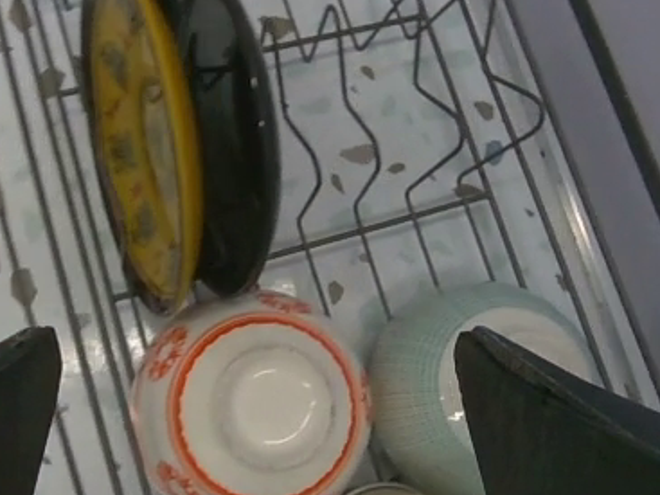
Q: Give the along-axis distance from the fingertip plane to the rack at pixel (427, 33). [cm]
A: 29.1 cm
Q: Side offset from my fingertips to the rack at pixel (427, 33)? [cm]
A: 10.0 cm right
